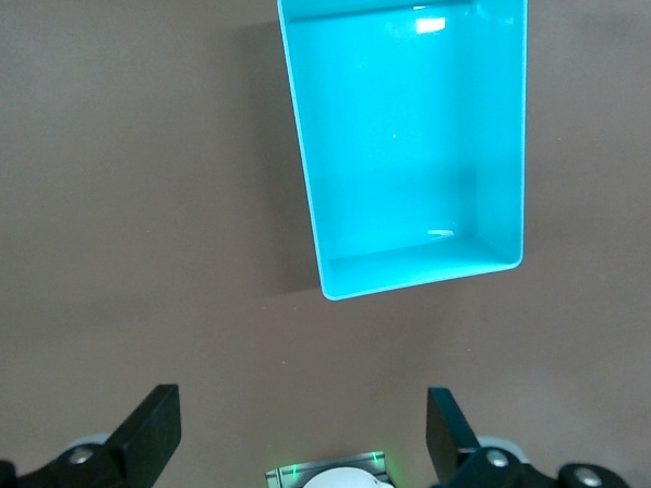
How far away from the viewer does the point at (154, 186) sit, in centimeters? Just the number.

52.2

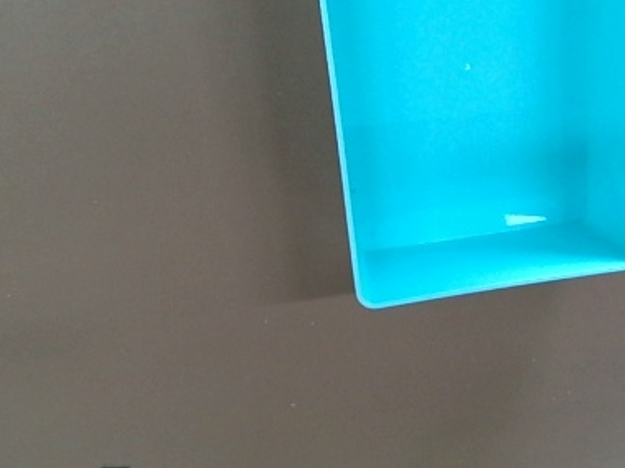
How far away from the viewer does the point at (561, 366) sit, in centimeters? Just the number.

62.6

